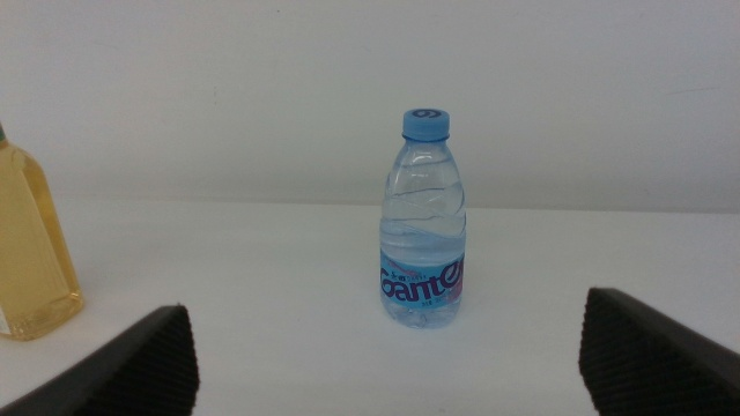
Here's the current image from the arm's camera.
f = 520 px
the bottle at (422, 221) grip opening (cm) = 5.8
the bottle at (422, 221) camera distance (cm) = 34.9
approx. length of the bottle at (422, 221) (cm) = 16.0
